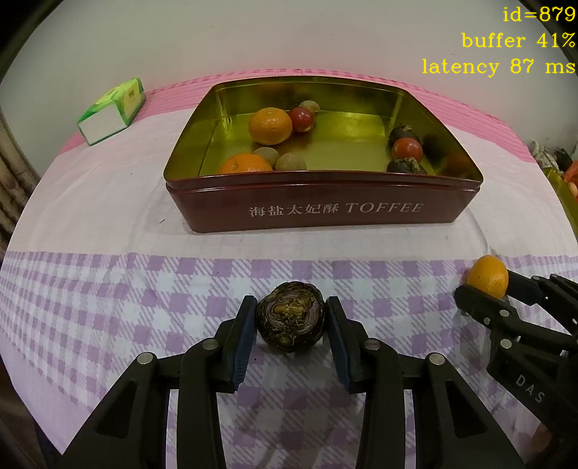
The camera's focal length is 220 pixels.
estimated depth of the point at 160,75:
31 centimeters
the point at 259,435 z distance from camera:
9 centimeters
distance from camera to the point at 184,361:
6 centimeters
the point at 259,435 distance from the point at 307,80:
32 centimeters
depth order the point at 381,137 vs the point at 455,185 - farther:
the point at 381,137
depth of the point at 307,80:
20 centimeters
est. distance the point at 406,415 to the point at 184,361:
13 centimeters
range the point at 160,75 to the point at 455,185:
54 centimeters
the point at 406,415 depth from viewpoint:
9 centimeters
